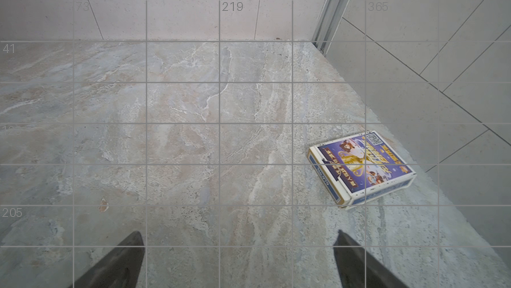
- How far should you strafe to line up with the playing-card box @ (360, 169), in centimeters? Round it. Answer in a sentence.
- I'd say 12 cm right.
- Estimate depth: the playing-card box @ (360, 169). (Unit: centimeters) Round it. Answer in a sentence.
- I'd estimate 19 cm.
